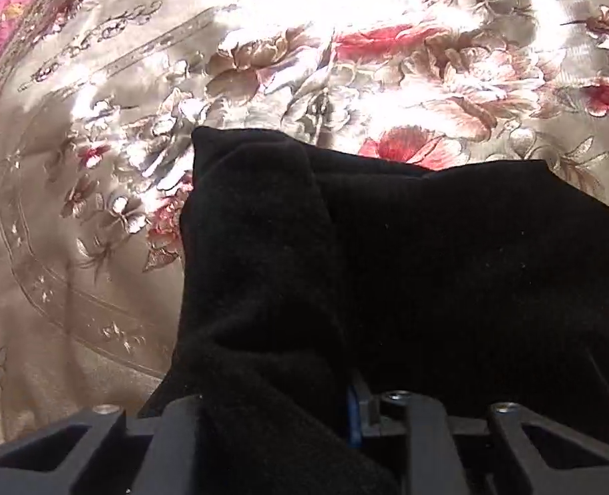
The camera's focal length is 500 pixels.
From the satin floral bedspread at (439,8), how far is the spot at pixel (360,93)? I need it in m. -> approximately 0.11 meters
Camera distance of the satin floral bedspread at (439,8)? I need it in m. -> approximately 0.36 meters
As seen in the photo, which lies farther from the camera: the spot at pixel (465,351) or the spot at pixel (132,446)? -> the spot at pixel (465,351)
